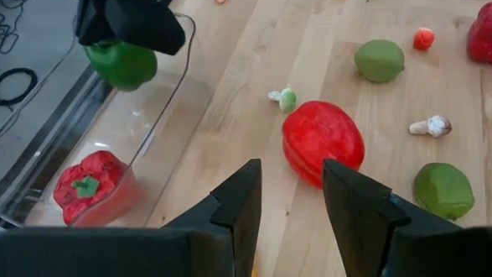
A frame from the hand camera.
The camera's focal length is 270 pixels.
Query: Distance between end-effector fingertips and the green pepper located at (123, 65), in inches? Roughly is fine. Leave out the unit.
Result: 11
